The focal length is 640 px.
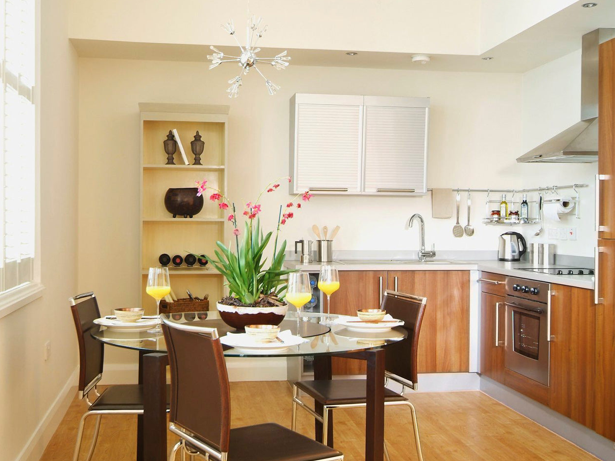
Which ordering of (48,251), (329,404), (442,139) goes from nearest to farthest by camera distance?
(329,404)
(48,251)
(442,139)

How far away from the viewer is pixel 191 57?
492cm

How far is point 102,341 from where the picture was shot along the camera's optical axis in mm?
2349

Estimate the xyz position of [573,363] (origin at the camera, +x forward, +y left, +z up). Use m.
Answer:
(3.70, -1.51, -0.76)

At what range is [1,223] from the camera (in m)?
2.68

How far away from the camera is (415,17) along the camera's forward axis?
4.78 metres

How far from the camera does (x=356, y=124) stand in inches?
195

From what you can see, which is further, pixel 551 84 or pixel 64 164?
pixel 551 84

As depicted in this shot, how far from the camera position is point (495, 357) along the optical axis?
4.57 metres

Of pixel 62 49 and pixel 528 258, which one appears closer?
pixel 62 49

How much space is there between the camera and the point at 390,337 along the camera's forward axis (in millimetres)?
2504

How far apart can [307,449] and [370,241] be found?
3333mm

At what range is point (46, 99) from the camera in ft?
11.8

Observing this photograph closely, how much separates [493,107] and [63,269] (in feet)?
12.1

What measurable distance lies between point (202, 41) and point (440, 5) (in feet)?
5.85

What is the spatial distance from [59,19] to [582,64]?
11.3 feet

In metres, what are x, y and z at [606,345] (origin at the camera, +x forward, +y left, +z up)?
(3.42, -1.57, -0.61)

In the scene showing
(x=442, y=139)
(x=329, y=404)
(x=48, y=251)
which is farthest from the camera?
(x=442, y=139)

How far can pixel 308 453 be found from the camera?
6.84ft

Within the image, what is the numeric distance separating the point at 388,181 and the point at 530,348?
1.64 meters

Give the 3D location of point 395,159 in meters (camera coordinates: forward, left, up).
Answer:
(5.03, -0.69, 0.55)

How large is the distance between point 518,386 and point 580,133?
1.70 meters
